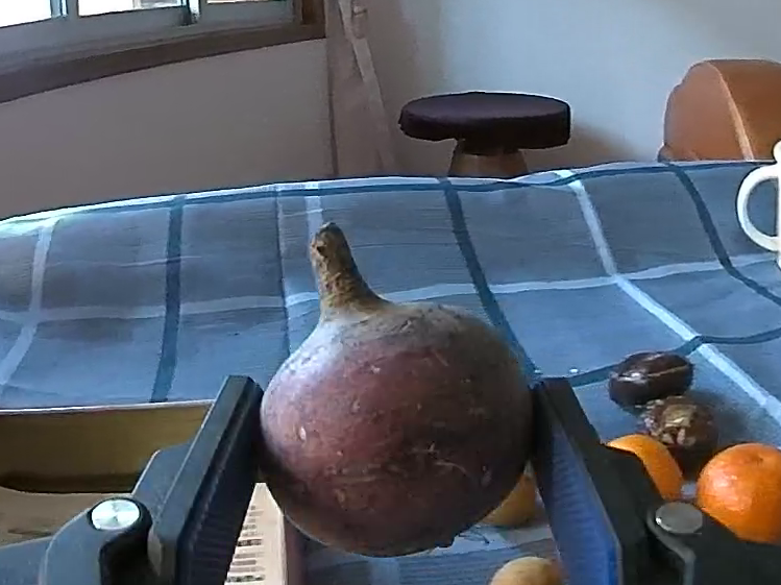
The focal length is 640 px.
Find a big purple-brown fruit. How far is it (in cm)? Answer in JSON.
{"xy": [398, 417], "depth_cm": 9.2}
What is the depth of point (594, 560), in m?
0.075
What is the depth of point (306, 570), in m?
0.215
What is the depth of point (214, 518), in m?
0.082
